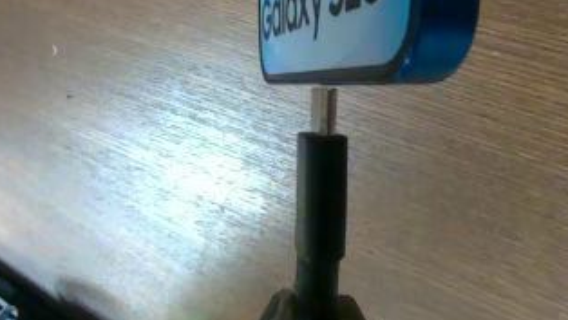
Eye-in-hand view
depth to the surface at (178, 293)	359mm
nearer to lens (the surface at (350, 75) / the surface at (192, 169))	the surface at (350, 75)
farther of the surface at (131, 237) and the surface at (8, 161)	the surface at (8, 161)
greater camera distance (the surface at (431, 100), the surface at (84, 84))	the surface at (84, 84)
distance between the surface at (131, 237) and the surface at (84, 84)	98mm
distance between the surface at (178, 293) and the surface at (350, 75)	301mm
